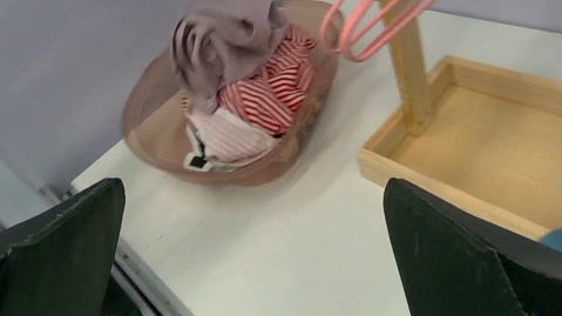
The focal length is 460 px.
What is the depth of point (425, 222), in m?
0.11
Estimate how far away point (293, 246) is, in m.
0.63
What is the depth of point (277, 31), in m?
0.80
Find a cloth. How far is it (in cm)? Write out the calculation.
Location: (225, 35)
Endpoints: (180, 79), (263, 0)
Size in the image = √((263 - 180)² + (79 - 0)²) = 115 px
Real size ≈ 20.0 cm
Distance = focal length × real size / size in the image = 460 × 20.0 / 115 = 80.0 cm
